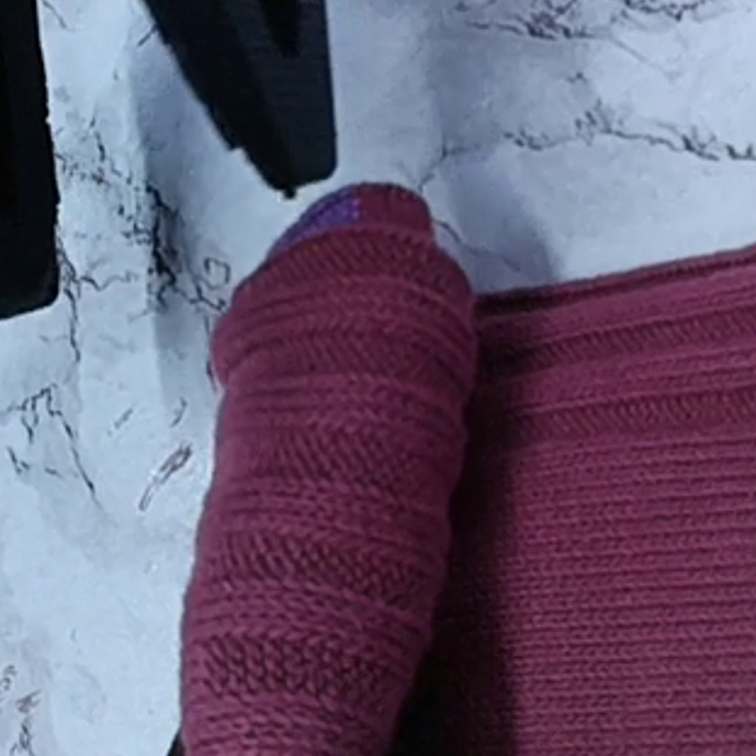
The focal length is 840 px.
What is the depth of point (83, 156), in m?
0.187
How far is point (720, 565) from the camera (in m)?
0.076
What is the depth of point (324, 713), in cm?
6.6
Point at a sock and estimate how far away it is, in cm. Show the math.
Pixel: (343, 351)
Endpoints: (202, 522), (446, 549)
Apparent size = sqrt((446 - 202)^2 + (549 - 522)^2) = 245 px
Real size ≈ 2.4 cm
Depth = focal length * real size / apparent size = 840 * 2.4 / 245 = 8.2 cm
